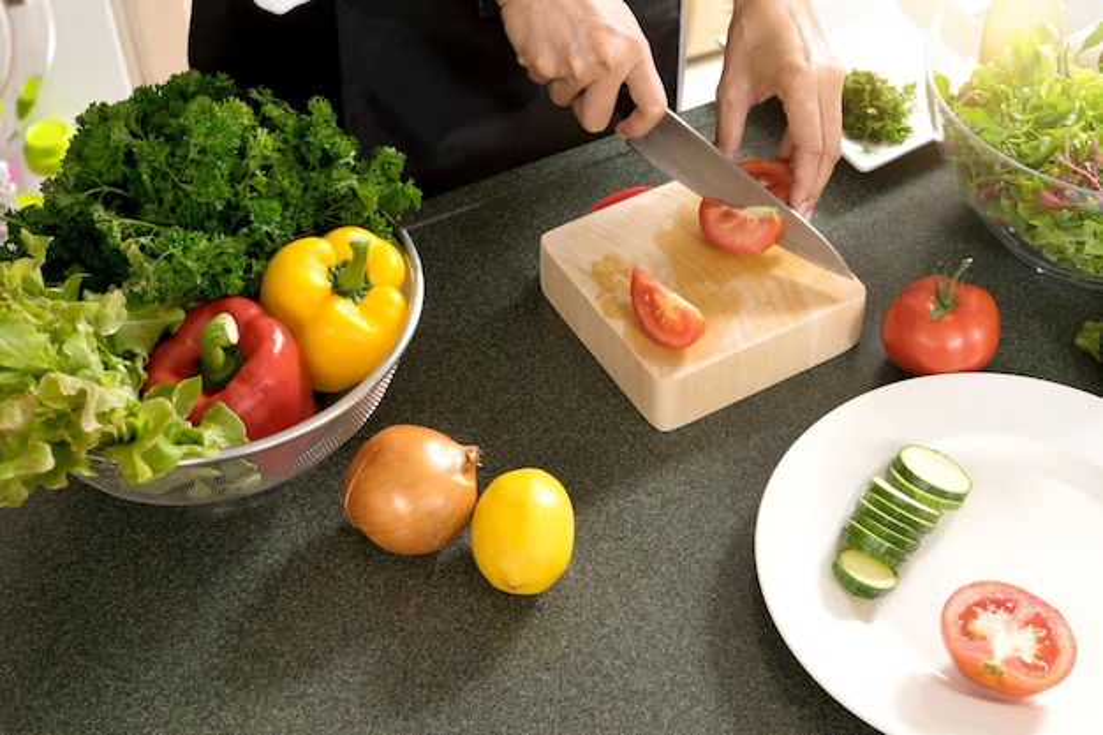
**I'd like the distance from the camera to the yellow bell pepper @ (339,302).
a) 1035 millimetres
b) 533 millimetres**
a

**Given the kitchen knife and the sliced tomato @ (1006,638), return the one closer to the camera.
a) the kitchen knife
b) the sliced tomato**
b

**Is the breadth of the red bell pepper @ (238,365) smaller than 41 millimetres?
a) No
b) Yes**
a

